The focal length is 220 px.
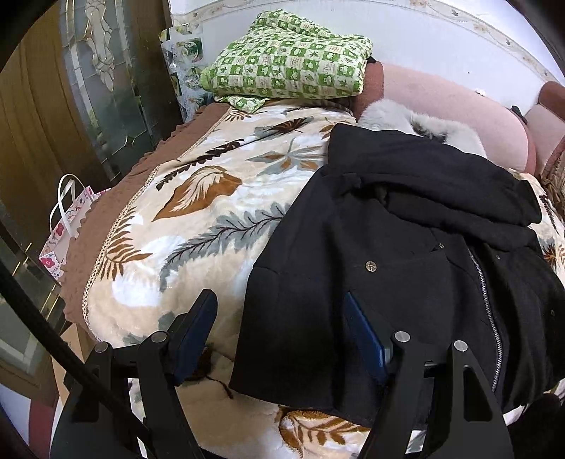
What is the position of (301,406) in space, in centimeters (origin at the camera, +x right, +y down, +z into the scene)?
(1.5, 12.5, 12.2)

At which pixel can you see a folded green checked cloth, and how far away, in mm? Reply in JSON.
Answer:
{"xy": [292, 63], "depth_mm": 456}

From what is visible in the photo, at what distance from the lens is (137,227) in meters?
0.289

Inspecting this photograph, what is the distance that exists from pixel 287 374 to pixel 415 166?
0.915 ft

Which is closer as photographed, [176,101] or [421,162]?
[421,162]

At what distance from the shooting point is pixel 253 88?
1.788 ft

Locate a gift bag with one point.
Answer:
[67,226]

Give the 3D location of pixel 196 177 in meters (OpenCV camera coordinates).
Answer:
(-0.140, -0.097, 0.331)

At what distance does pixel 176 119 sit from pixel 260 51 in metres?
0.623

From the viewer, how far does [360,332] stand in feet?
0.278

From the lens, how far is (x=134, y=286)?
0.735 ft

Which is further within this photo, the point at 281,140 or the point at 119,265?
the point at 281,140

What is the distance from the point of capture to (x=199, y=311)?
0.089 metres

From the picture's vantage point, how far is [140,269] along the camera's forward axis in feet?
0.784

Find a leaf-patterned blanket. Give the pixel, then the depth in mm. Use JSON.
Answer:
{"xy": [211, 211], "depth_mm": 294}

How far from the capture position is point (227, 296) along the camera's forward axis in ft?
0.690

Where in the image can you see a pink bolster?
(459, 109)

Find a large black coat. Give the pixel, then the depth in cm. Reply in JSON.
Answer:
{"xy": [405, 254], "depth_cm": 17.3}

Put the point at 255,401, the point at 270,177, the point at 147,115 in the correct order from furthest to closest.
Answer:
the point at 147,115 → the point at 270,177 → the point at 255,401

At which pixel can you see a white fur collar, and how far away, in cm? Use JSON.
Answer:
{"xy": [417, 119], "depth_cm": 40.2}

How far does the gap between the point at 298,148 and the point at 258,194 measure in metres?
0.180

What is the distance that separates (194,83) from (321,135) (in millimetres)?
703

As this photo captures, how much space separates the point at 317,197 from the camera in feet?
0.784
